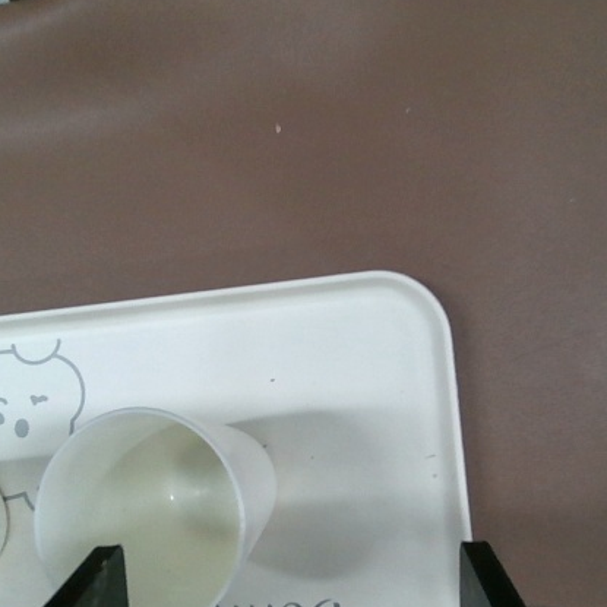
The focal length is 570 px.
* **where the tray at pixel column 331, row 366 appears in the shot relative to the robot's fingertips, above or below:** Above
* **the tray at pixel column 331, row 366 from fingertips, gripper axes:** Right: 1.3 cm, then up: 3.8 cm, then forward: 10.9 cm
